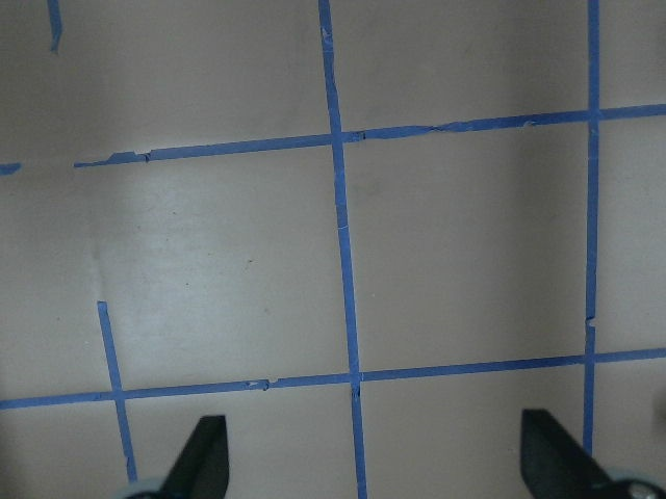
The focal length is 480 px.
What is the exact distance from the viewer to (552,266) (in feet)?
1.56

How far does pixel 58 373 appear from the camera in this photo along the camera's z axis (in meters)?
0.50

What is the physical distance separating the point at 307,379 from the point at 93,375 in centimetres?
22.3

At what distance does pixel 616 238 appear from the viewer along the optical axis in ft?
1.54

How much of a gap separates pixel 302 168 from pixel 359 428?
27.7 cm

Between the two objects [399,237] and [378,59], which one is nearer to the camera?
[378,59]

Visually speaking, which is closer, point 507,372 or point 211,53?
point 211,53

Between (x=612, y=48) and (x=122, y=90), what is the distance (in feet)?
1.48

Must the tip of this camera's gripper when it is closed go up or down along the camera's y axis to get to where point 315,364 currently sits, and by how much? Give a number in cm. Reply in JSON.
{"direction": "down", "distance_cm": 6.1}

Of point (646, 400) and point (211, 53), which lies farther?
point (646, 400)

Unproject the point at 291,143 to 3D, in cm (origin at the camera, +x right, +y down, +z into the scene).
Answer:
(-4.1, -10.0, 45.7)

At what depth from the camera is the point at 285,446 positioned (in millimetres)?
516

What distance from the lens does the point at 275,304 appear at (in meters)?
0.49

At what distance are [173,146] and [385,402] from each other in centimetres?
33.3

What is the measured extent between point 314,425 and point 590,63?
1.453ft

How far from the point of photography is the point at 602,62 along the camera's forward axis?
1.441 feet

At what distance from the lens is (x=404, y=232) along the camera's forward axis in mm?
471

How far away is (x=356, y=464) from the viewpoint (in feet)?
1.70

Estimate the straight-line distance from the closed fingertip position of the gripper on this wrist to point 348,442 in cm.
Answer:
38.3

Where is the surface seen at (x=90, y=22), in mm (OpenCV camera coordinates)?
(-223, -207, 438)

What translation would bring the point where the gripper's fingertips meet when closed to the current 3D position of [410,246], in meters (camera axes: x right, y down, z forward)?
(0.062, -0.060, 0.314)

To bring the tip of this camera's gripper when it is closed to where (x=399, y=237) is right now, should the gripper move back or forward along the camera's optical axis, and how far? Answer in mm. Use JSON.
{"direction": "forward", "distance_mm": 312}

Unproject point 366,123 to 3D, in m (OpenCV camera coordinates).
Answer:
(0.030, -0.118, 0.452)

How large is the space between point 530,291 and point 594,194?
0.11 meters

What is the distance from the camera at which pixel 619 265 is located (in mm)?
475
